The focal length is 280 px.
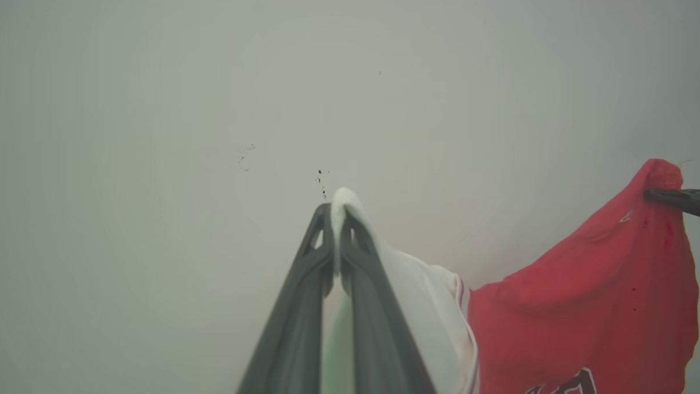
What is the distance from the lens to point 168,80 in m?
0.324

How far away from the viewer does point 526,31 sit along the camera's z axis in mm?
391

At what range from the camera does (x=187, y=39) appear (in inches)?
12.76

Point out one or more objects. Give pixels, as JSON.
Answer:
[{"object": "garment", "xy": [583, 315]}]

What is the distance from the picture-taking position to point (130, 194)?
0.321 meters

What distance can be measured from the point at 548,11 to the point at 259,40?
1.347ft

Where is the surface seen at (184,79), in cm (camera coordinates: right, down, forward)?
(-19.8, -14.1, 32.7)

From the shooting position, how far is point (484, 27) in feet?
1.266

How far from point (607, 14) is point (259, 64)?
51.3 cm

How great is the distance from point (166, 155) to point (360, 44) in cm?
28.1

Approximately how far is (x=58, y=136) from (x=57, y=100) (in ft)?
0.133

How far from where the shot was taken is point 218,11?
0.329 meters

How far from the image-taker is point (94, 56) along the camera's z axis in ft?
0.996

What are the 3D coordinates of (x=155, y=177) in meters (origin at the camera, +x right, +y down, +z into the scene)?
(-0.232, -0.023, 0.327)

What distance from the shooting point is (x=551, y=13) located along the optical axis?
1.274ft
